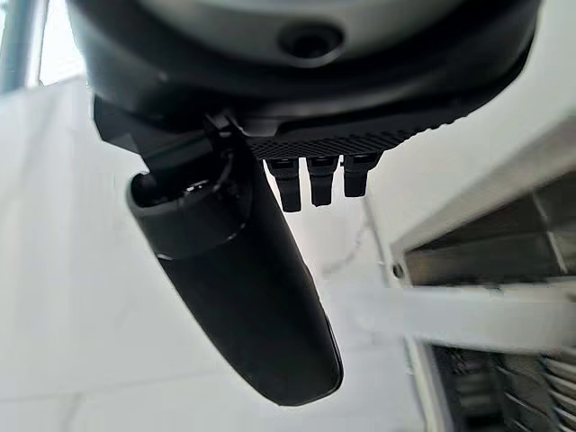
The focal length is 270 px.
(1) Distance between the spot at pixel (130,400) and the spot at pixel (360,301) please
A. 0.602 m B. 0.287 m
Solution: A.
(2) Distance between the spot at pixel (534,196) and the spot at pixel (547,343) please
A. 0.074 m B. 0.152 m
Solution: A.
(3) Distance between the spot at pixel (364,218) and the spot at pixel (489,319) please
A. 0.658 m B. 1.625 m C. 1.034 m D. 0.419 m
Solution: D.
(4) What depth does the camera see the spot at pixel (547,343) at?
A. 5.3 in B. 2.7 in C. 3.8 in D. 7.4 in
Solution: A.
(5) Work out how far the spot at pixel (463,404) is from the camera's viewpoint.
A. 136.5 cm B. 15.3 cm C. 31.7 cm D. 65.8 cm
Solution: C.
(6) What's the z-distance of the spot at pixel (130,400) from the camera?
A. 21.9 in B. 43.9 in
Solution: A.
